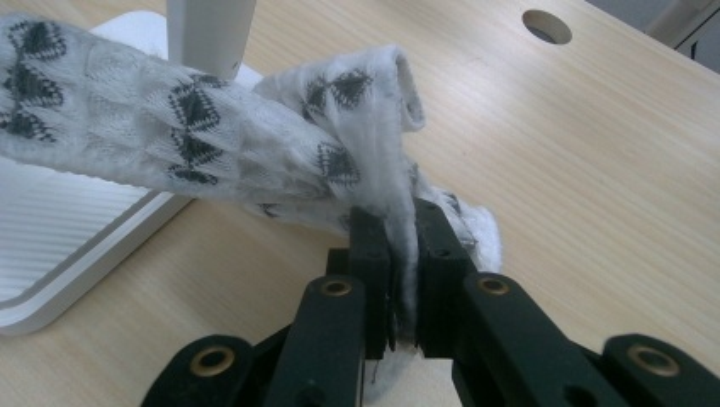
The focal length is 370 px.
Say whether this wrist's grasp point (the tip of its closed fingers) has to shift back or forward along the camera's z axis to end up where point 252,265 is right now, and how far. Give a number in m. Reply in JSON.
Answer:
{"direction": "forward", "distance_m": 0.067}

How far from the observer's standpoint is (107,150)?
0.085 m

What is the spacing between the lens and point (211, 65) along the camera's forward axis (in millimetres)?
144

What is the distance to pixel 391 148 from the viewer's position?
88mm

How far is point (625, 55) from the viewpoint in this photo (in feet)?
1.116

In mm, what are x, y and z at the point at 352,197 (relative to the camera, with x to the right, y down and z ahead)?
(-2, -2, 96)

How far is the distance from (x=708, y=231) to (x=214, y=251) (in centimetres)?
31.7

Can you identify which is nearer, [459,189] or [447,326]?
[447,326]

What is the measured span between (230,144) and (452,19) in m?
0.288

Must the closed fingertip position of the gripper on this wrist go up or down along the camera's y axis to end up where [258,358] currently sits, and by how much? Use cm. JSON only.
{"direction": "down", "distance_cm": 1.7}

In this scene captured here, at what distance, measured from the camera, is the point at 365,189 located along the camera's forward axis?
0.093 m

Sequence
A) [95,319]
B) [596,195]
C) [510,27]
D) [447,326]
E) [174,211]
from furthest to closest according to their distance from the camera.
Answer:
[510,27], [596,195], [174,211], [95,319], [447,326]

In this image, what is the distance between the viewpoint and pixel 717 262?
238 mm

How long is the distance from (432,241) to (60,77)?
0.089 m

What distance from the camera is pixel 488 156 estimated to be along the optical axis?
0.243 meters

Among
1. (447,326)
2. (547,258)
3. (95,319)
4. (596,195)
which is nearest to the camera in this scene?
(447,326)

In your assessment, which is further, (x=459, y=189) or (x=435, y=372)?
(x=459, y=189)

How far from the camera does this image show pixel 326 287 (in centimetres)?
7.2

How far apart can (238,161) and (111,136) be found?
0.029 meters

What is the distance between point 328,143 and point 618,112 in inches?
11.95

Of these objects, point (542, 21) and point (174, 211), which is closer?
point (174, 211)

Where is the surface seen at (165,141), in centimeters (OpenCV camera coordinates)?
(-4.5, -1.5, 8.6)

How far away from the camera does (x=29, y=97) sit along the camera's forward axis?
3.12 inches

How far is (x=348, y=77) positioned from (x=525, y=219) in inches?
6.87

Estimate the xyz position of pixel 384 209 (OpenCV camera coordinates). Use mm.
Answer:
(7, 1, 93)

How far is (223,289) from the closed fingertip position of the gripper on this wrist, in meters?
0.098

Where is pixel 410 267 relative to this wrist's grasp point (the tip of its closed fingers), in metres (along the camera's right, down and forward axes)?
(0.003, 0.006, -0.027)
